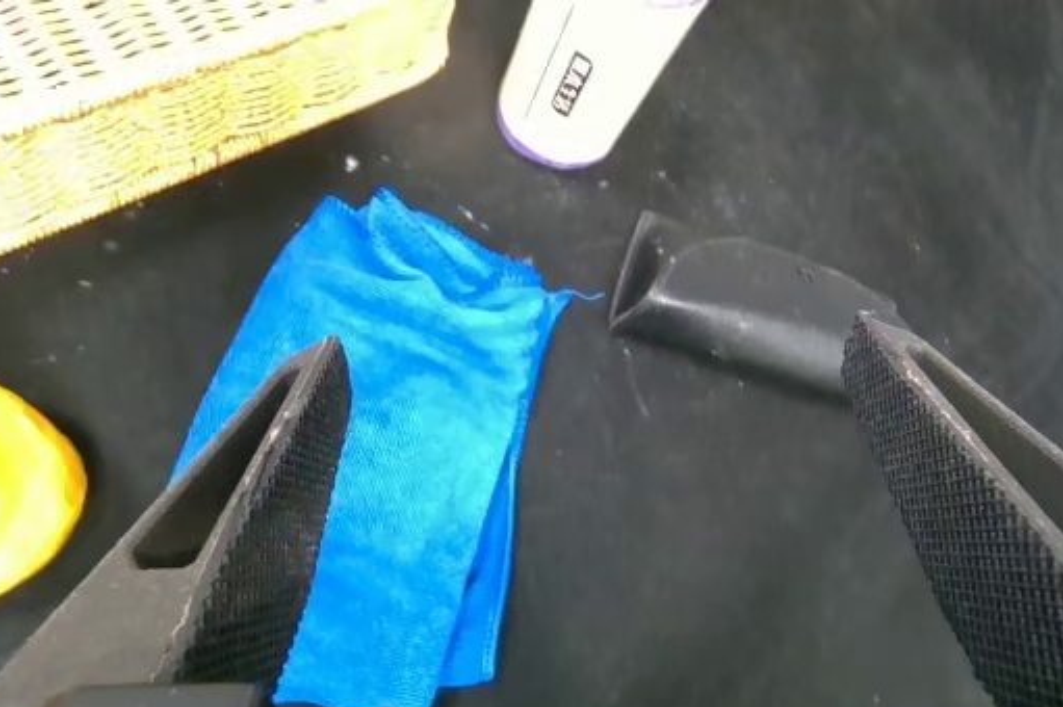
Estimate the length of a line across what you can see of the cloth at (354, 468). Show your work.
Actual span ≈ 18.6 cm
Edges: (306, 701), (409, 209)
Apparent span = √((409 − 306)² + (701 − 209)²) = 503 px
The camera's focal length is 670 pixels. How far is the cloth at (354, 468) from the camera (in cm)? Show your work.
Depth = focal length × actual span ÷ apparent span = 670 × 18.6 ÷ 503 = 24.8 cm
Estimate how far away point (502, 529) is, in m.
0.269
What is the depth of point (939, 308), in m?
0.402
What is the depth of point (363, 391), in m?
0.247
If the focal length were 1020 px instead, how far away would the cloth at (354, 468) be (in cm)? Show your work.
Depth = focal length × actual span ÷ apparent span = 1020 × 18.6 ÷ 503 = 37.7 cm
